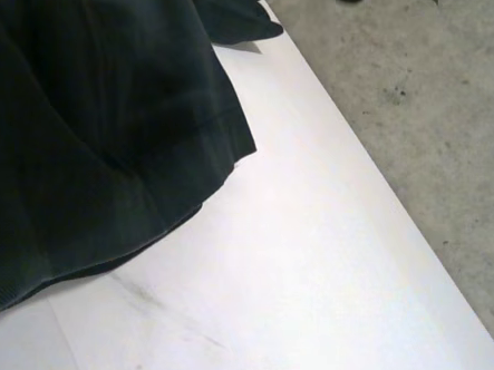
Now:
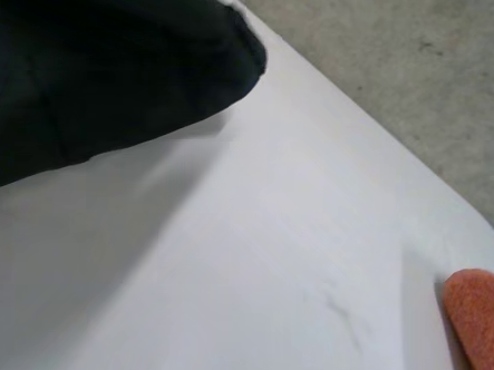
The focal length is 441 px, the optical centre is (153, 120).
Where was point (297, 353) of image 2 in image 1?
out of view
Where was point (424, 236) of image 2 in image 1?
out of view
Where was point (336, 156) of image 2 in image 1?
[417, 314]
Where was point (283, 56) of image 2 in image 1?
[377, 187]
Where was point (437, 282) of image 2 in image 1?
out of view
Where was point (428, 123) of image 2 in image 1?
out of view
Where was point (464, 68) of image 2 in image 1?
out of view
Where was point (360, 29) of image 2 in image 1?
[463, 185]
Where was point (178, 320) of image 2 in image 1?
out of view
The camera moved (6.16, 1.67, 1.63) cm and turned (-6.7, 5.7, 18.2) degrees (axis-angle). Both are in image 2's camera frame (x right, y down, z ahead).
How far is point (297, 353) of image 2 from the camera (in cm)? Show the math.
Match in image 1: out of view, so can't triangulate
Estimated depth ≈ 22.0 cm
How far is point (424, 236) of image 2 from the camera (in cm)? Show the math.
Match in image 1: out of view, so can't triangulate
Estimated depth ≈ 40.4 cm
